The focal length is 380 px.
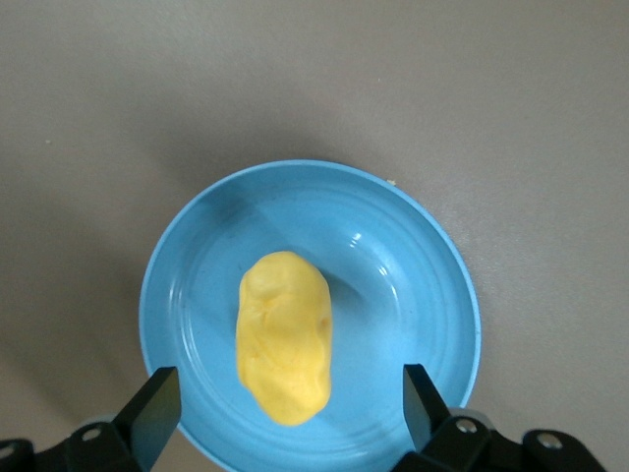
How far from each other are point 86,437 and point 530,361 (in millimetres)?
224

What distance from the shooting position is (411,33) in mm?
215

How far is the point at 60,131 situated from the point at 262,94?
140mm

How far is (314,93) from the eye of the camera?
226mm

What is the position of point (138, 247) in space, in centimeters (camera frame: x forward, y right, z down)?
(25.0, -11.8, 0.6)

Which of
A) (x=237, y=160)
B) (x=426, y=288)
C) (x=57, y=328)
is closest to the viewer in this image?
(x=426, y=288)

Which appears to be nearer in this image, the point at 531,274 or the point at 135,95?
the point at 531,274

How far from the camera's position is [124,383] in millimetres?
260

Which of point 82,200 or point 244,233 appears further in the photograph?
point 82,200

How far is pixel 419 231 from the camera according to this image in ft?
0.69

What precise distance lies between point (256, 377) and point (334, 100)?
0.16 metres

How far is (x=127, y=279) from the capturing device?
253 mm

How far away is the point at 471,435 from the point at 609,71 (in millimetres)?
211

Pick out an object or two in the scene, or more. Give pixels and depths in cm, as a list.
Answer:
- plate (413,285): 21.8 cm
- potato (283,337): 18.4 cm

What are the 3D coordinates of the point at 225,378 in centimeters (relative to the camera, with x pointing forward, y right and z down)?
(23.9, -5.8, 8.9)

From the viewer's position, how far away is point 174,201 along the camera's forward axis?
24.4cm

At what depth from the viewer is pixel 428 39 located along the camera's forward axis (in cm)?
21.4

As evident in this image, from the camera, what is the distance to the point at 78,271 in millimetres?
258
